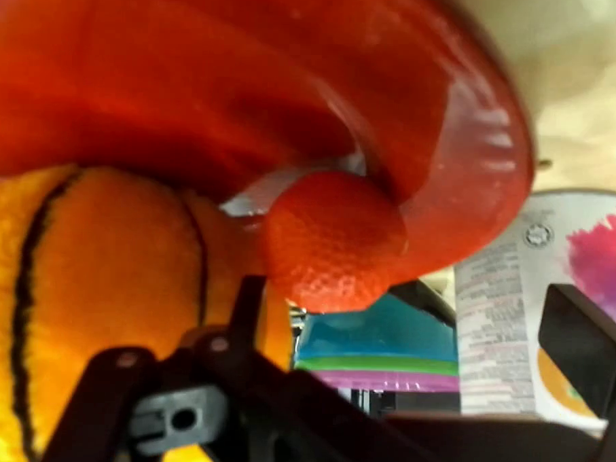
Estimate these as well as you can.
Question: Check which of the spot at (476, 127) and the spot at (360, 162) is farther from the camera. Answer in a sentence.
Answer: The spot at (360, 162) is more distant.

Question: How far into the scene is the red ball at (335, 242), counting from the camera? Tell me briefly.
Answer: Estimated at 13.4 cm.

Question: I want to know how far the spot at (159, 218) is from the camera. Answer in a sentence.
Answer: The depth is 15.3 cm.

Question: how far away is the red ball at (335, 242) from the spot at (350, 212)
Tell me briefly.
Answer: Around 1.0 cm.

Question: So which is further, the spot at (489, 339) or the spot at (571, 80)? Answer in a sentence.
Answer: It's the spot at (489, 339).

